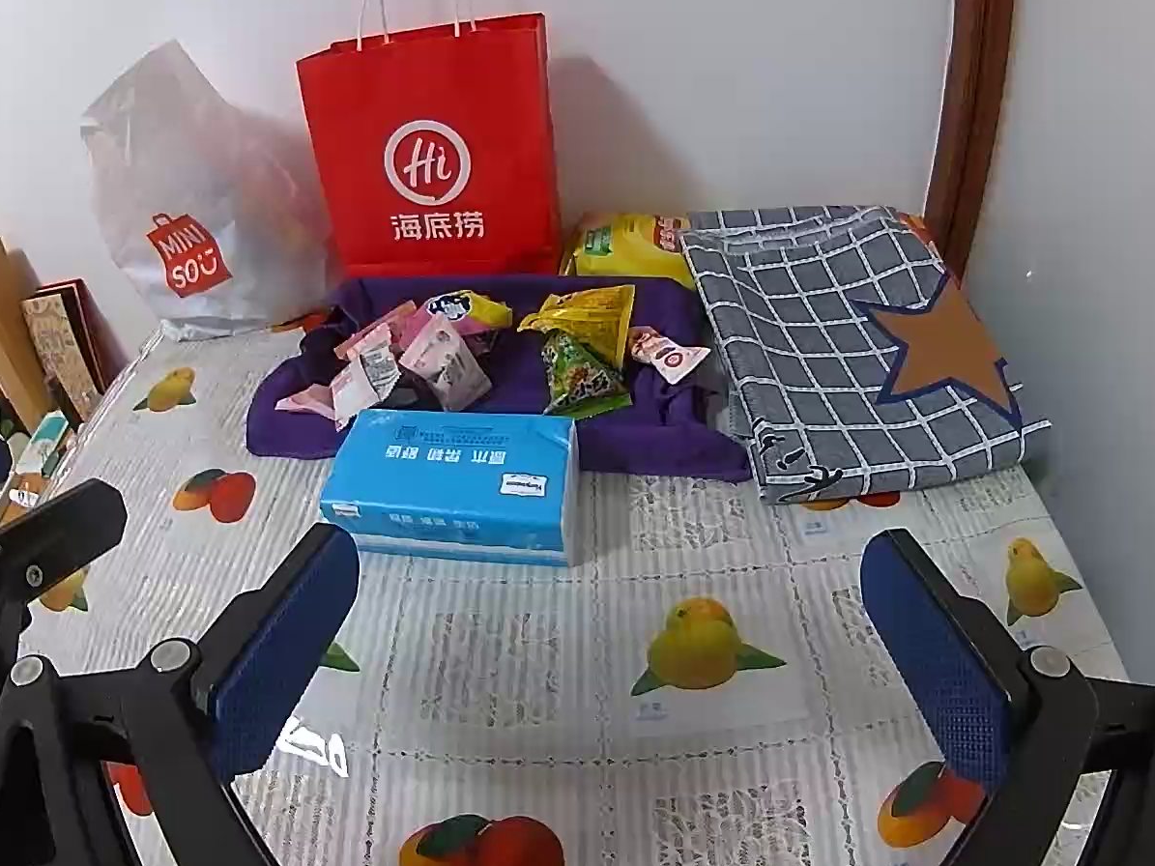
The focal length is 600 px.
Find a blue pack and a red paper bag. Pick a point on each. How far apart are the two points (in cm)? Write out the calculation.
Blue pack: at (423, 485), depth ≈ 33.8 cm
Red paper bag: at (434, 145), depth ≈ 49.6 cm
Difference in the image plane ≈ 27.2 cm
Depth difference = 49.6 − 33.8 = 15.8 cm
Distance = √(difference in the image plane² + depth difference²) = √(27.2² + 15.8²) = 31.5 cm
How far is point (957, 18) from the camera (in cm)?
51.5
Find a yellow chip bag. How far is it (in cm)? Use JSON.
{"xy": [595, 315], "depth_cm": 46.0}
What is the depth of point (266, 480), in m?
0.410
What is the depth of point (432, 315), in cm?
47.5
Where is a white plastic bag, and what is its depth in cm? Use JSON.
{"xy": [209, 206], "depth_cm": 46.0}
